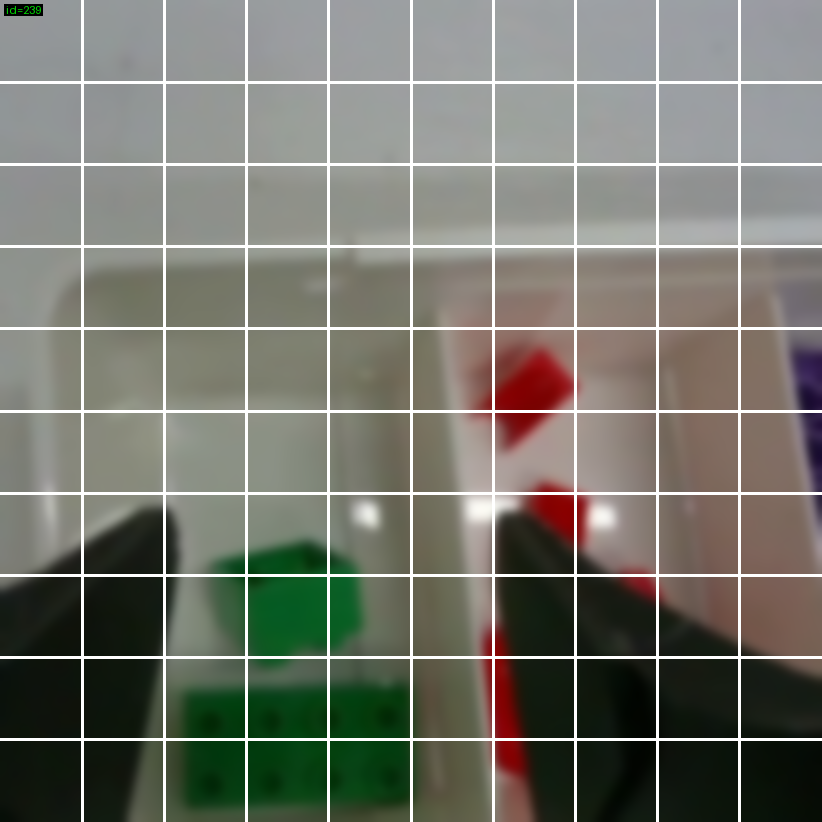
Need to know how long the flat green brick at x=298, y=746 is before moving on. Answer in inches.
2.4 in
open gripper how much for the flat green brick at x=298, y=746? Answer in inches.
1.3 in
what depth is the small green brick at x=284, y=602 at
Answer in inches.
9.2 in
